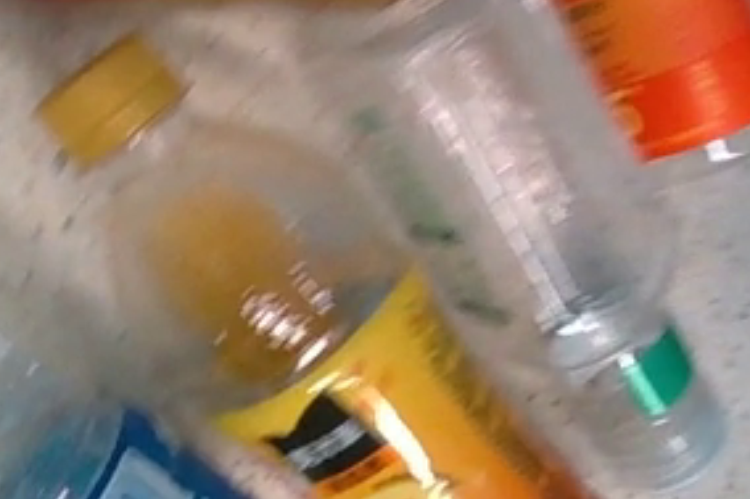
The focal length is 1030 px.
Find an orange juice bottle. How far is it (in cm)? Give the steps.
Location: (286, 320)
Edge pixels: (263, 451), (437, 310)
Apparent span = sqrt((437 - 263)^2 + (451 - 310)^2) = 224 px
Real span: about 5.1 cm
Depth = focal length * real span / apparent span = 1030 * 5.1 / 224 = 23.5 cm
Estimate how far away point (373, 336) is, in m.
0.23
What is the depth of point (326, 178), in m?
0.27
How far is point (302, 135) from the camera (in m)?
0.28
